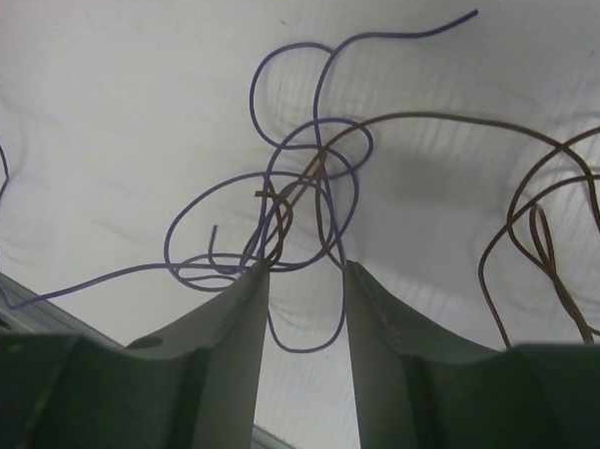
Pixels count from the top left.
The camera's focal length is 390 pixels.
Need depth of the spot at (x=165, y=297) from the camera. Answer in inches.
10.1 inches
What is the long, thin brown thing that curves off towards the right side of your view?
It is a brown cord or cable.
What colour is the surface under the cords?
Pale greyish white
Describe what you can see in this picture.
Two dark gripper fingers reach over a pale surface where a purple cord and a brown cord lie tangled together.
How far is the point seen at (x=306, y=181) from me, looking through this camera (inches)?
7.7 inches
